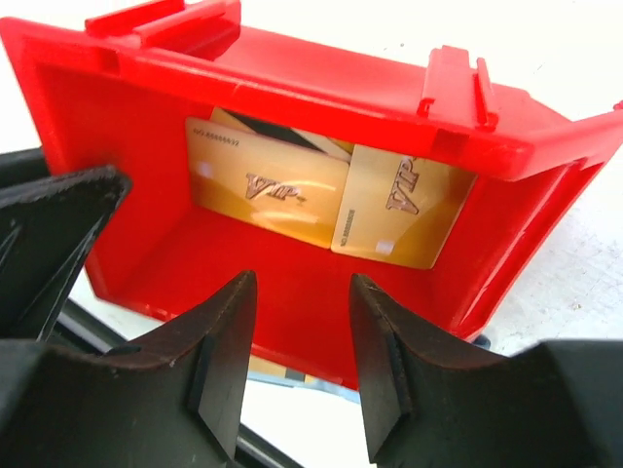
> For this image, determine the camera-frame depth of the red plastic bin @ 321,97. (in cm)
9.1
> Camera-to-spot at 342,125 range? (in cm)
9.2
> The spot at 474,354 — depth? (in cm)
7.1
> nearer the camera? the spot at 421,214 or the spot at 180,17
spot at 180,17
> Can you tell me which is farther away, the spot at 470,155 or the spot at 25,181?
spot at 25,181
